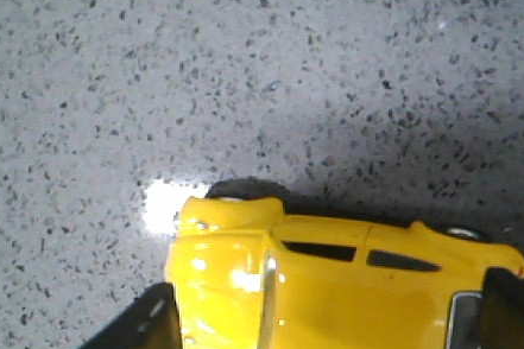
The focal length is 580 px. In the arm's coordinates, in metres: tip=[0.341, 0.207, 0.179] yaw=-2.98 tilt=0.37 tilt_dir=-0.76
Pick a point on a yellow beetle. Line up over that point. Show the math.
Yellow beetle: pixel (345, 308)
Spot straight below the gripper: (364, 282)
Offset right in the image ≈ -0.005 m
Offset up in the image ≈ -0.006 m
Image right, in the arm's axes = (cos(yaw), sin(yaw)) = (cos(-2.98), sin(-2.98)) = (-0.987, -0.161)
Image up, in the arm's axes = (-sin(yaw), cos(yaw)) = (0.161, -0.987)
Move = offset right · image right + offset up · image up = -0.005 · (-0.987, -0.161) + (-0.006) · (0.161, -0.987) = (0.004, 0.007) m
New position = tip + move = (0.341, 0.207) + (0.004, 0.007) = (0.345, 0.214) m
Distance to move = √(0.004² + 0.007²) = 0.008 m
Lined up already (within 0.02 m)? 0.008 < 0.02, so yes
